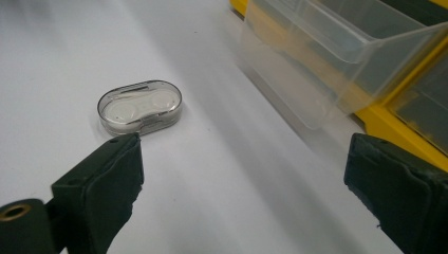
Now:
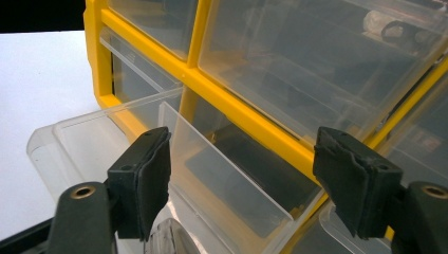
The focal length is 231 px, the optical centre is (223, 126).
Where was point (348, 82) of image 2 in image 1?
out of view
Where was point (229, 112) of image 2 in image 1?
out of view
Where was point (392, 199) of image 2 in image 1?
on the gripper
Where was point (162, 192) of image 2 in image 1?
on the gripper
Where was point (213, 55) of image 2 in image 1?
out of view
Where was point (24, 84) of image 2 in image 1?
out of view
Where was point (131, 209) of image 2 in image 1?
on the gripper
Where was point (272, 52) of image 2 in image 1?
out of view
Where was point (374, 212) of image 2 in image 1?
on the gripper
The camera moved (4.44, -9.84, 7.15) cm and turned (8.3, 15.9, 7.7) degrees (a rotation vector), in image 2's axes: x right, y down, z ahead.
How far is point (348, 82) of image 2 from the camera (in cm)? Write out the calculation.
Same point in image 1: out of view, so can't triangulate
Depth ~ 10.5 cm
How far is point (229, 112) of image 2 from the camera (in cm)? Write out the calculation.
Same point in image 1: out of view, so can't triangulate
Depth ~ 15.1 cm
